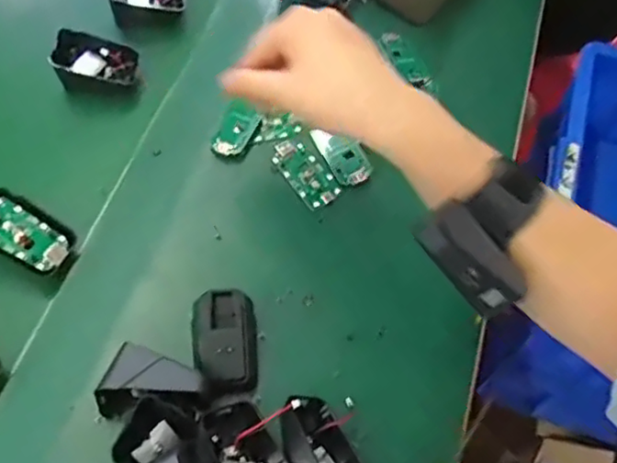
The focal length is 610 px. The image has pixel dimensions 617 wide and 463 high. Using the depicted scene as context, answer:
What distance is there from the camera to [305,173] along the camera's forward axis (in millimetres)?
494

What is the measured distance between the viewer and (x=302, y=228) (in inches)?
18.61

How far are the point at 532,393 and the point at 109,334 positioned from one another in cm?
53.6

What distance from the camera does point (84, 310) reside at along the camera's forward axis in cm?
43.0

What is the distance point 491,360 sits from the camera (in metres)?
0.750

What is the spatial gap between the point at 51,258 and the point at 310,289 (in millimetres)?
187

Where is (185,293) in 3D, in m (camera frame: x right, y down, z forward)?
(-0.090, 0.045, 0.446)

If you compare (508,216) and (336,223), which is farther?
(336,223)

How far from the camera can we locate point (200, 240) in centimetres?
46.1

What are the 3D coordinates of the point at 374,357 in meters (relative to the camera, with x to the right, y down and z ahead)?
(0.045, 0.088, 0.428)

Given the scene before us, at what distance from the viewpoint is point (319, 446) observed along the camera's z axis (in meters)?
0.390

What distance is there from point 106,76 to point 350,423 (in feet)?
1.144

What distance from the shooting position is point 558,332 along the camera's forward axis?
0.391m

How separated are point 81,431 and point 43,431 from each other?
2.4 cm

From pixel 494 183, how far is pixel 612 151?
576 mm

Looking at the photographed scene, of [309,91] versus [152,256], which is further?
[152,256]

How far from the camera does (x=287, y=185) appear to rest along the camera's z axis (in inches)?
19.22

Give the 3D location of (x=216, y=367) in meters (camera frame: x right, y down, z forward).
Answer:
(-0.060, 0.088, 0.394)

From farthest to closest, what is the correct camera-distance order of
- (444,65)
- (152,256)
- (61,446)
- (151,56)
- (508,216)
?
(444,65) > (151,56) > (152,256) > (61,446) > (508,216)

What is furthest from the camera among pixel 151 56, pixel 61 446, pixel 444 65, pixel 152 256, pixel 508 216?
pixel 444 65

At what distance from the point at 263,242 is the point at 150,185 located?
102 mm

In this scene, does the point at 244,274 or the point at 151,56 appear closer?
the point at 244,274

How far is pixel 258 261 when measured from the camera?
1.496 feet
